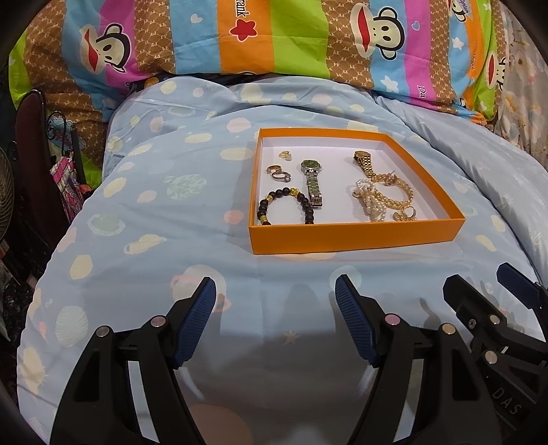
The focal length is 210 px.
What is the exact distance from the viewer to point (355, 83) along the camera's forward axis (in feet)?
1.512

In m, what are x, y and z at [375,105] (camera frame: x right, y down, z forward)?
(0.248, -0.285, 0.416)

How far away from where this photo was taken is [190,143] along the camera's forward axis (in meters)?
0.332

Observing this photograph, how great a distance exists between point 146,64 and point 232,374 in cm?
65.6

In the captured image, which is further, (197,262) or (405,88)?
(405,88)

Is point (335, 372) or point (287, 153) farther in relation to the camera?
point (287, 153)

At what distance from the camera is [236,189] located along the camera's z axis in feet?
0.750

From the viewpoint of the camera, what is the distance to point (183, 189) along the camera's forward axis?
23.5 cm

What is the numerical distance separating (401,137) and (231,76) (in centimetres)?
45.3

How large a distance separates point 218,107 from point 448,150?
523 mm

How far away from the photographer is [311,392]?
9.0cm

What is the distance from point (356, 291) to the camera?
95mm

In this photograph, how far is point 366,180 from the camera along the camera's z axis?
217 mm

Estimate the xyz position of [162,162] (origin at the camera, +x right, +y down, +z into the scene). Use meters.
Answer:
(-0.175, -0.095, 0.290)

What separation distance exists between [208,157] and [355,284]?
254 millimetres

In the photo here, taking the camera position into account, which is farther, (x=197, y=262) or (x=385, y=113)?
(x=385, y=113)

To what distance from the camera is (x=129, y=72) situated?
1.187ft

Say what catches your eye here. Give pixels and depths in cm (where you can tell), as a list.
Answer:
- gold watch (363, 161): 25.1 cm
- striped pillow (274, 37)
- chunky gold chain bracelet (394, 196)
- shallow square cardboard tray (356, 236): 15.0 cm
- silver watch (312, 181): 22.4 cm
